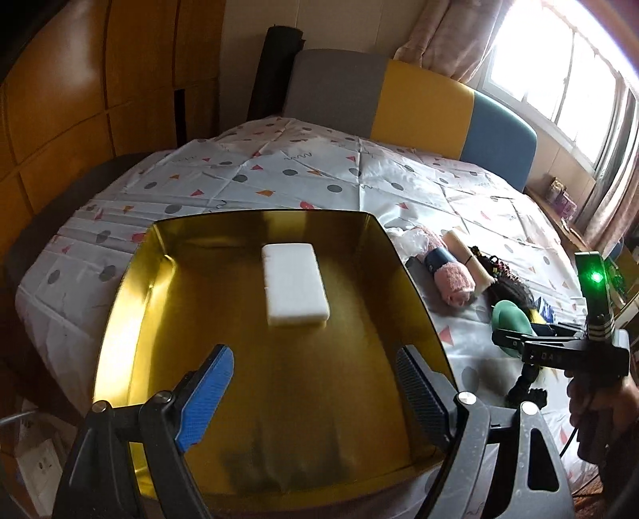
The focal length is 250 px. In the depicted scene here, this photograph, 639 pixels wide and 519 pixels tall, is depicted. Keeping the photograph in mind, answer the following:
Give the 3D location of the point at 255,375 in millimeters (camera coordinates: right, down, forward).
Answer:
(-51, 83, 197)

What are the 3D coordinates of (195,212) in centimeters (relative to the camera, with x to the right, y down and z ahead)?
(-18.3, -10.3, 33.9)

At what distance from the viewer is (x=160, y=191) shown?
1.234ft

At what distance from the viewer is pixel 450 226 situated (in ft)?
1.37

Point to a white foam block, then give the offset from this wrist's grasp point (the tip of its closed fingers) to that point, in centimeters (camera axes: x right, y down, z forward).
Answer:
(295,290), offset (-1.8, -2.3, 10.3)

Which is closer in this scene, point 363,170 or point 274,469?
point 274,469

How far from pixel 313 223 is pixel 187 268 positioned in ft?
0.53

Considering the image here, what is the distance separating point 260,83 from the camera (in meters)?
0.82

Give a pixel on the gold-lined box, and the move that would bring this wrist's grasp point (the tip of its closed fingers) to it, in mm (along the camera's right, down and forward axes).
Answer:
(132,280), offset (-181, -34, 66)

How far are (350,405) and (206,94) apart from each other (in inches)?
55.80

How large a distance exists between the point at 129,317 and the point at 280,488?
20.1 centimetres

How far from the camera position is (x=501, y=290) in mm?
282

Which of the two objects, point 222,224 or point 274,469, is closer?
point 274,469

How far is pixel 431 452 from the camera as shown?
0.507ft

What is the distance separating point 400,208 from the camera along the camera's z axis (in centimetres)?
41.9

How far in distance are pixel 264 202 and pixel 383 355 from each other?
282mm

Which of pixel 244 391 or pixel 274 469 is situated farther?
pixel 244 391

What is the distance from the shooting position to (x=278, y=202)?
37.0 centimetres

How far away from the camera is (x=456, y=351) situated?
0.769 ft
